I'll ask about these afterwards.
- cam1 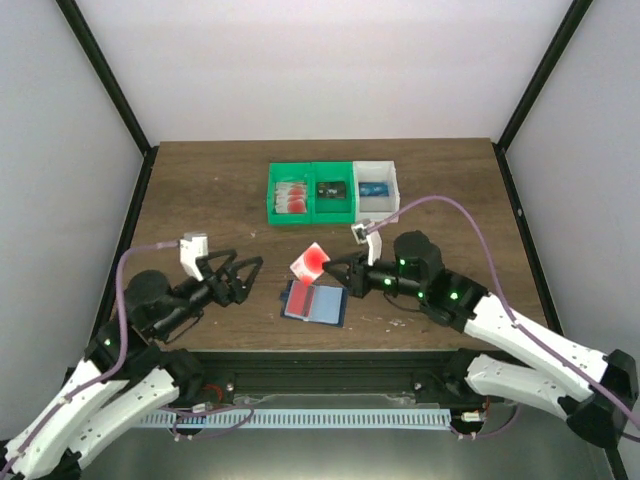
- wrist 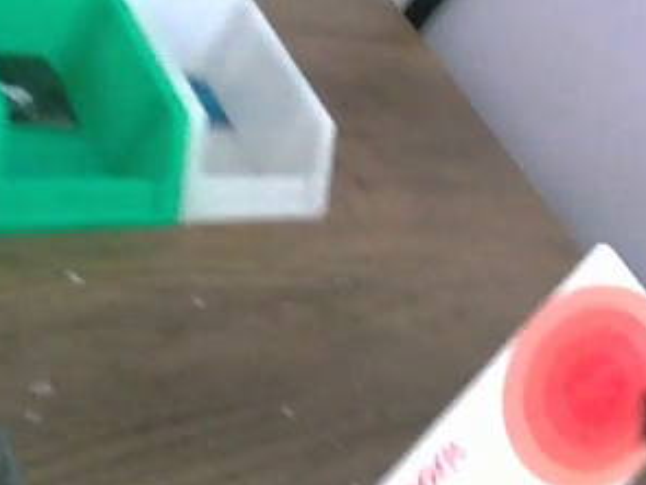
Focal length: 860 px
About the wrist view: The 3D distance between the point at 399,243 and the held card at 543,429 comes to 18.9 inches.
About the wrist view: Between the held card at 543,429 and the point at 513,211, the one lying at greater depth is the point at 513,211.
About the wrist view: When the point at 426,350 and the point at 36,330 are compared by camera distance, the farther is the point at 426,350.
